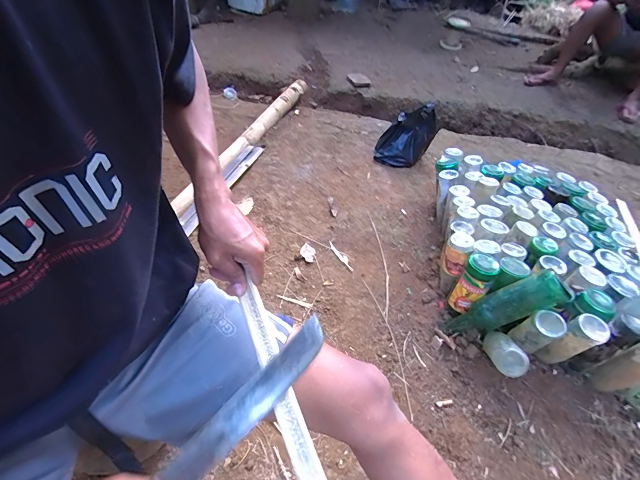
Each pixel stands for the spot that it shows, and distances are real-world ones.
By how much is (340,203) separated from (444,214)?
0.38m

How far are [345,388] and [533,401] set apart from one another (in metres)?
0.52

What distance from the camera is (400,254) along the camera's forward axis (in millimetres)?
1040

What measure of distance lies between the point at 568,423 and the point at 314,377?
2.045ft

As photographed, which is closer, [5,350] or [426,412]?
[5,350]

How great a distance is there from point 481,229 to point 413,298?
0.26 meters

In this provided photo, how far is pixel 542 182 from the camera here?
1032 millimetres

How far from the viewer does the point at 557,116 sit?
212.6cm

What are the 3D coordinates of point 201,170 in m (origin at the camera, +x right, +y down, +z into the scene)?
(-0.142, -0.083, 0.389)

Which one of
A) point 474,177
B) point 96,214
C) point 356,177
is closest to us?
point 96,214

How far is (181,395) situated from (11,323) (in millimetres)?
244

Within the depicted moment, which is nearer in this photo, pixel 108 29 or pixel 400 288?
pixel 108 29

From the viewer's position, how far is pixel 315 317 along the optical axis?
39.8 centimetres

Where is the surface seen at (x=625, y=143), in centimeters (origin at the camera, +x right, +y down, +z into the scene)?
(180.1, -56.7, 192.0)

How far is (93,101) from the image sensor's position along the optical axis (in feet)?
0.67

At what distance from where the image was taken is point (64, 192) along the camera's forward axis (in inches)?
8.25

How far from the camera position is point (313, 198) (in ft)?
4.09

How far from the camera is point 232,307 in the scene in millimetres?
472

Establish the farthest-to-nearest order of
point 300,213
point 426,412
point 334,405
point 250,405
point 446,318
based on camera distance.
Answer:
point 300,213
point 446,318
point 426,412
point 334,405
point 250,405

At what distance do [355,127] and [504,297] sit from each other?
1.24 meters

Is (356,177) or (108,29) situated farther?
(356,177)

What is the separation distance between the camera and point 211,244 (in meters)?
0.38

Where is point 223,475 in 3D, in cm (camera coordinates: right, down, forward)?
(-18.0, 43.7, 60.3)
